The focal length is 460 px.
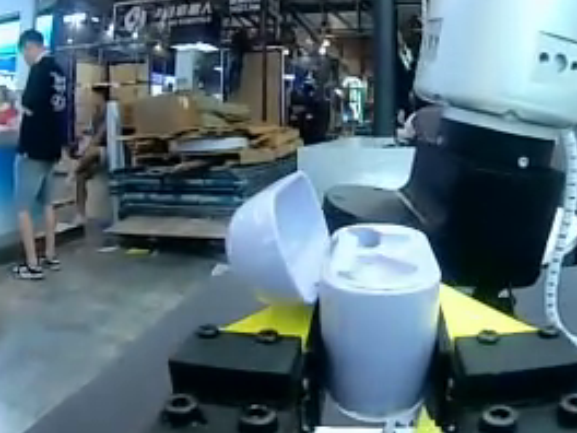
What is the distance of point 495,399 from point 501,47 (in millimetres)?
149

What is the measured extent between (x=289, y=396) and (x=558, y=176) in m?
0.179

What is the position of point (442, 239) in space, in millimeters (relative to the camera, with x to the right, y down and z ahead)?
(69, 12, 203)

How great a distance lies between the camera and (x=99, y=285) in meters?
2.444

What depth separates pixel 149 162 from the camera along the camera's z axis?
3248 millimetres

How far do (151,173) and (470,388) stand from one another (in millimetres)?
3282

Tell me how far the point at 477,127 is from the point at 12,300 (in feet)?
8.184

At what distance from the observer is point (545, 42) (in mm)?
159

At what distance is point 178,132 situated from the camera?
318.8cm

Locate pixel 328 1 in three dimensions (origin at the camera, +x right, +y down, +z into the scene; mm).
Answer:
(440, -2603, 5151)

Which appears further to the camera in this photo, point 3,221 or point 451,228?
point 3,221

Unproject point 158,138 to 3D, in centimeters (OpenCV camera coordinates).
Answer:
(-93.6, -51.3, 316.5)

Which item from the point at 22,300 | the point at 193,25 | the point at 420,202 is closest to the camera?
the point at 420,202

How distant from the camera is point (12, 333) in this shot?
1737 millimetres

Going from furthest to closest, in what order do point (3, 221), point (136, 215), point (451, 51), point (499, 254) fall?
point (136, 215), point (3, 221), point (499, 254), point (451, 51)

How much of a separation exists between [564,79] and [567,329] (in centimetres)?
35.5

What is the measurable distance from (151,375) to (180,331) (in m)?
0.099

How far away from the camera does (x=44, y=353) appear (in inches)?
64.13

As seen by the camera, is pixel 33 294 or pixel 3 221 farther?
pixel 3 221

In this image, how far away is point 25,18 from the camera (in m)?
3.074

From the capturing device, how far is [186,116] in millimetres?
3172

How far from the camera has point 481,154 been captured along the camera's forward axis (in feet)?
0.644
